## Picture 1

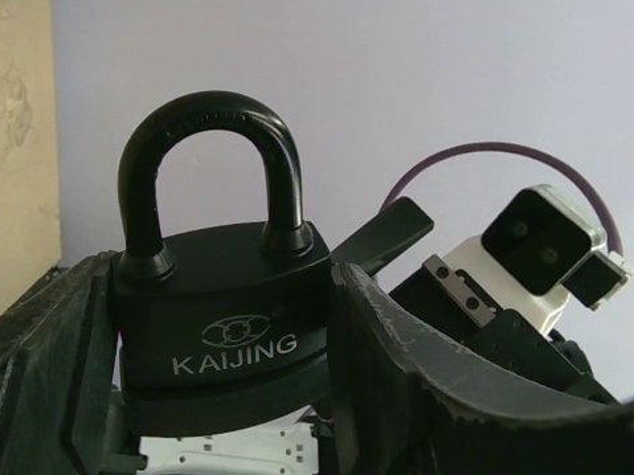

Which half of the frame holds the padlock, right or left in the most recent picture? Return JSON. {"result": "left"}
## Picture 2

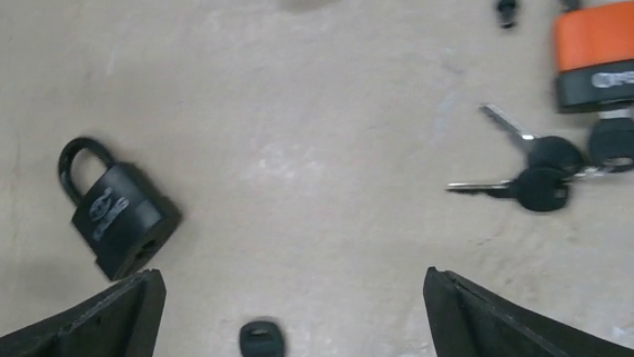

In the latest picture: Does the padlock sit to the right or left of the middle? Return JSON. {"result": "left"}
